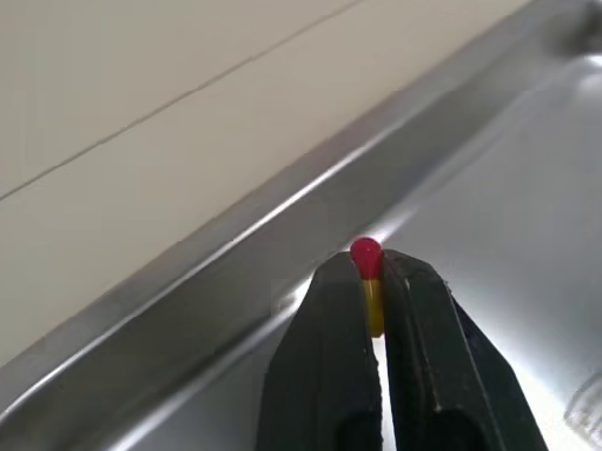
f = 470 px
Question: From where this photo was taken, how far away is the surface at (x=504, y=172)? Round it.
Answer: Approximately 17 cm.

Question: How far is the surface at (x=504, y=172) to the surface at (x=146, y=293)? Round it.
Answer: Roughly 13 cm in a straight line.

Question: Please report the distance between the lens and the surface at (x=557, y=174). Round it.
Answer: The depth is 17 cm.

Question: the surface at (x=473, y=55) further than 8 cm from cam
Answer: Yep.

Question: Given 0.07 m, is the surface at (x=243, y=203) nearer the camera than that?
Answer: Nope.

